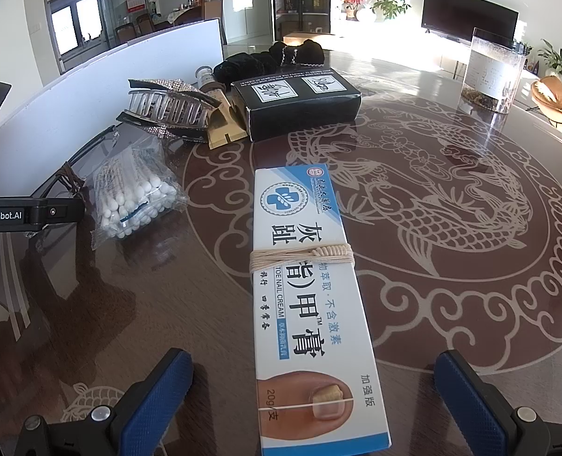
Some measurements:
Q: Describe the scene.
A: A glossy brown table with pale decorative patterns holds several small items, including a bag of cotton swabs, a hair claw clip, a black box and a clear container. A blue-and-white cream box with a rubber band around it lies in the foreground. A bright room with a dark screen and plants is visible behind the table.
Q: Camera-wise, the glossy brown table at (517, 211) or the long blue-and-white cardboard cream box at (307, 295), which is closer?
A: The long blue-and-white cardboard cream box
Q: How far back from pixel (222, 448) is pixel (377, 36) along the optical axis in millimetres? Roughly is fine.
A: 2248 millimeters
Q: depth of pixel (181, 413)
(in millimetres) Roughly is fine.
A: 96 millimeters
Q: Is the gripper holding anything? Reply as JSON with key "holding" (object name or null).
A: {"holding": null}
